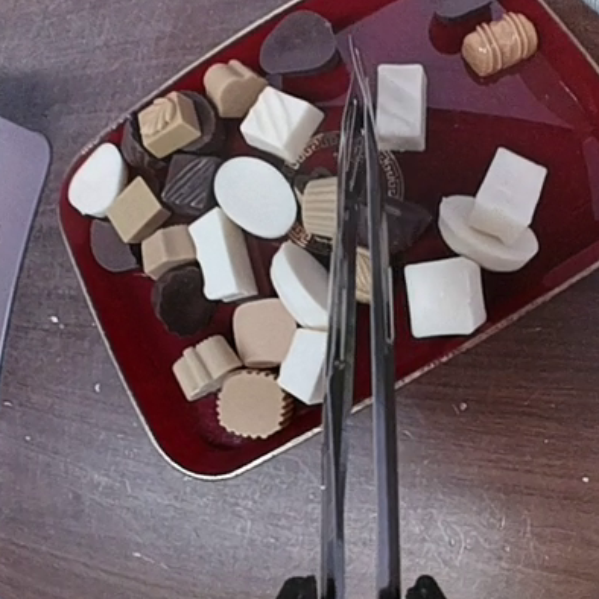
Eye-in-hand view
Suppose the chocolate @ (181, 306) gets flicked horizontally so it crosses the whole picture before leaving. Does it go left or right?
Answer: right
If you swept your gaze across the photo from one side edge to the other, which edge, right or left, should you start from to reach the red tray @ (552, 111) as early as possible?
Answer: right
